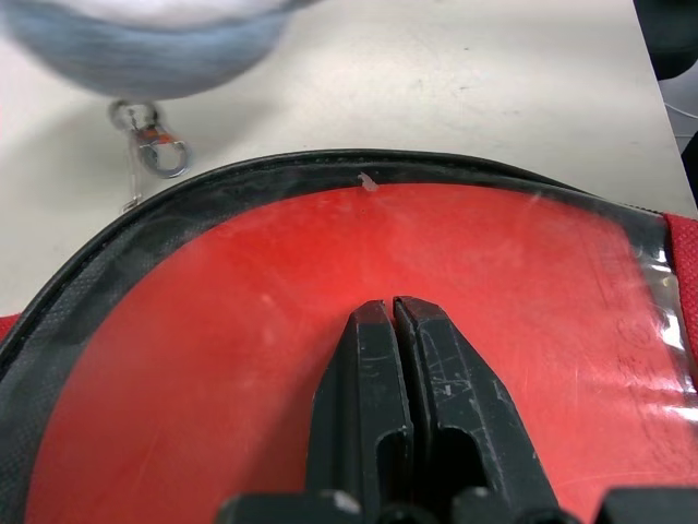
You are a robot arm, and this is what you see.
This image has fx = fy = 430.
est. distance the small metal clasp at column 165, row 163 to point column 606, row 483: 161mm
point column 565, row 233 or the small metal clasp at column 165, row 163 farther away: the small metal clasp at column 165, row 163
3D distance between point column 288, row 248 and point column 582, row 176: 119mm
point column 627, row 249 or point column 582, row 176 in front: point column 627, row 249
camera-to-point column 382, row 413 distance: 62mm
point column 241, row 150 camera depth: 165mm
deeper object, point column 288, row 248 vs point column 606, row 483: point column 288, row 248
